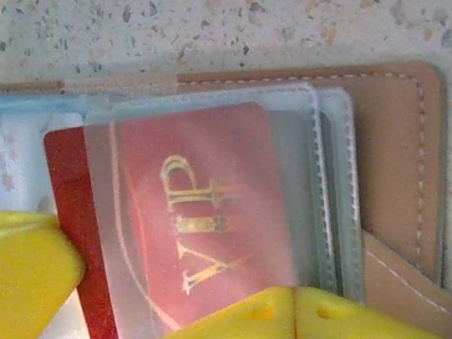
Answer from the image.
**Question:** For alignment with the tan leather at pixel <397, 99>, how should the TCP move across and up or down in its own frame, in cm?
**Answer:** 1.8 centimetres to the right and 3.8 centimetres up.

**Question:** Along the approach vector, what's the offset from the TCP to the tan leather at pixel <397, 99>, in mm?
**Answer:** 16 millimetres.

